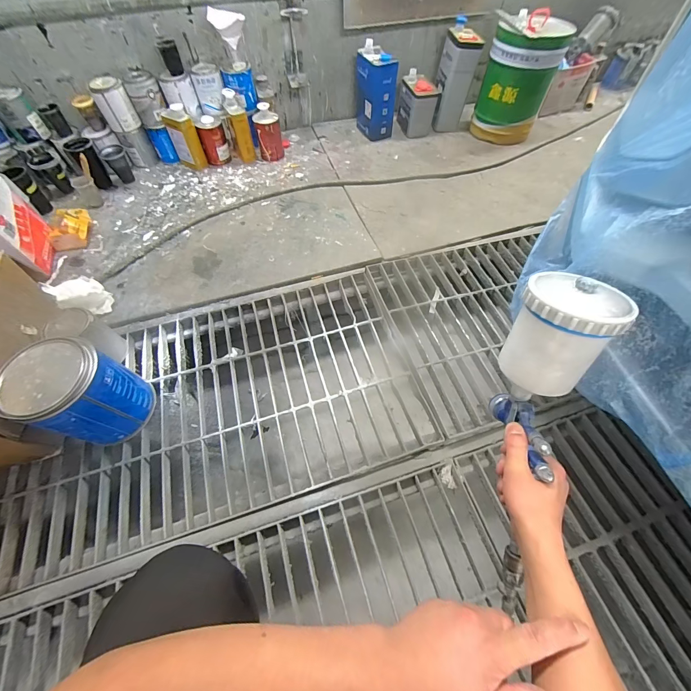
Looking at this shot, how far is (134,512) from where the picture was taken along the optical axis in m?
0.662

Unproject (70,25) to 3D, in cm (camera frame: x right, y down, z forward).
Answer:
(-91.3, -106.1, 104.0)

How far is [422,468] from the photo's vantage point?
0.681 m

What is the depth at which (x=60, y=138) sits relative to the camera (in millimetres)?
1195

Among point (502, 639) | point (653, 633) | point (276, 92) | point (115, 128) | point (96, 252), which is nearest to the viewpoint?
point (502, 639)

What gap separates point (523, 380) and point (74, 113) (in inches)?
68.68

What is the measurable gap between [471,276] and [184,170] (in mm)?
1205

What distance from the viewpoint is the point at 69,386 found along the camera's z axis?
54.2cm

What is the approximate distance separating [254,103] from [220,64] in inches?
6.87

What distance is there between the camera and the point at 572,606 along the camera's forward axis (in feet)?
0.946

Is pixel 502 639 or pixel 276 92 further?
pixel 276 92

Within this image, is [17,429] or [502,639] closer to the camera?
[502,639]

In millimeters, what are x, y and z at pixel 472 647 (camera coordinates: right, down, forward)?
(109, 259, 269)

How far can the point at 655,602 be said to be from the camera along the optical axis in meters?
0.570

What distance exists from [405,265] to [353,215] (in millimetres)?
301

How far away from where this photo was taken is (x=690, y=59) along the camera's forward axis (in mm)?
422

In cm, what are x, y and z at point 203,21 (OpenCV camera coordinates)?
(-49.8, -113.7, 110.0)

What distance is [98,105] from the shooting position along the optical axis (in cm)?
113.7

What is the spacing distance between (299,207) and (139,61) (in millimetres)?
788

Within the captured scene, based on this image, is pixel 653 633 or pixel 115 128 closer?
pixel 653 633

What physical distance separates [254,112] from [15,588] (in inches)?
59.73

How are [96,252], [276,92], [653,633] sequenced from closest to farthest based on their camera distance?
[653,633], [96,252], [276,92]

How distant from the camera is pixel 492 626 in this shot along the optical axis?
282 millimetres
